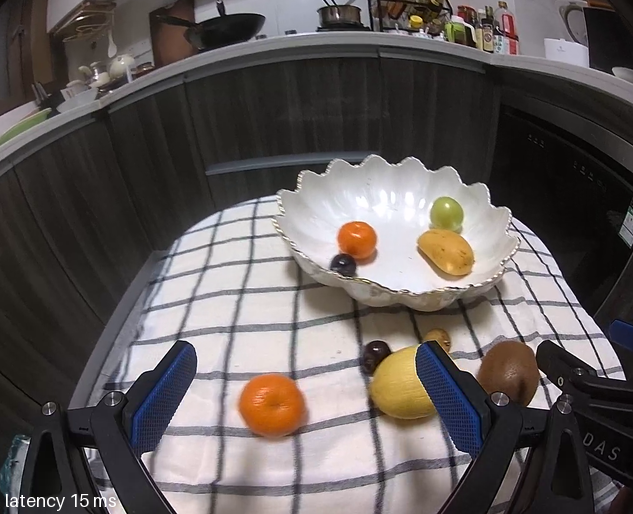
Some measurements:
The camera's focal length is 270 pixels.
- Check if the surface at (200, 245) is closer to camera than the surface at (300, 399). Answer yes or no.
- No.
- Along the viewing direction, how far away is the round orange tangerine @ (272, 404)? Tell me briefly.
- The depth is 6.1 inches.
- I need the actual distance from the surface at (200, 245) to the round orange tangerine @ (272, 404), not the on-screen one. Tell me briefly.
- My estimate is 11.0 inches.
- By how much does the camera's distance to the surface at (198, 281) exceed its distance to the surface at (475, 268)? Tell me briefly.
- It's 1.7 inches farther away.
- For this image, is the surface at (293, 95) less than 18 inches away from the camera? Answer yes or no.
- No.
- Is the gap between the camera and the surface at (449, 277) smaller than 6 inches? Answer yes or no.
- No.
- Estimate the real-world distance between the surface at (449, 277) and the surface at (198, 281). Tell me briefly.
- 11.6 inches or so.
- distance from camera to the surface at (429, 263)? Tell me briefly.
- 11.4 inches, roughly.
